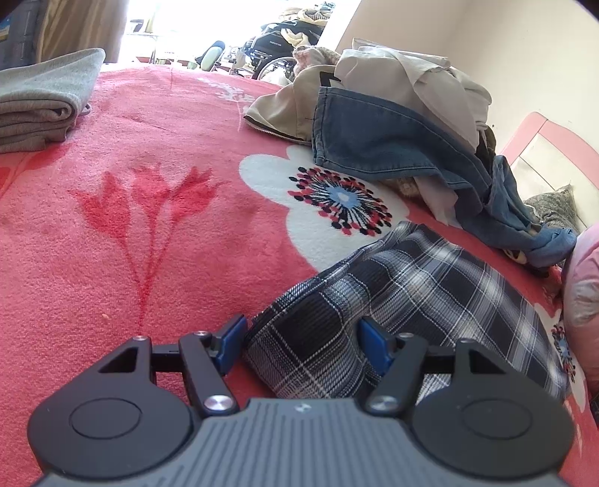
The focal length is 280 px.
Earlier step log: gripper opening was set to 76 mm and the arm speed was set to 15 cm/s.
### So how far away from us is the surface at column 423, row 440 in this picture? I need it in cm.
5 cm

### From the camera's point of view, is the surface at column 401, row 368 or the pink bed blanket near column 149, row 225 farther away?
the pink bed blanket near column 149, row 225

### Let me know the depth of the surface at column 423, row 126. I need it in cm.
35 cm

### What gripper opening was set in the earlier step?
The gripper opening was set to 76 mm.

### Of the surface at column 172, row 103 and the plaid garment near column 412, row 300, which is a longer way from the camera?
the surface at column 172, row 103

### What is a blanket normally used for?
Keeping warm in bed

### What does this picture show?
A gripper is holding or touching a checked cloth item on a bed with a floral cover, with more folded and piled clothes nearby.

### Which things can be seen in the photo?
A gripper, a black and white plaid garment, a pile of clothes with a blue denim item, a folded grey cloth, and a pink flowered blanket are in view.

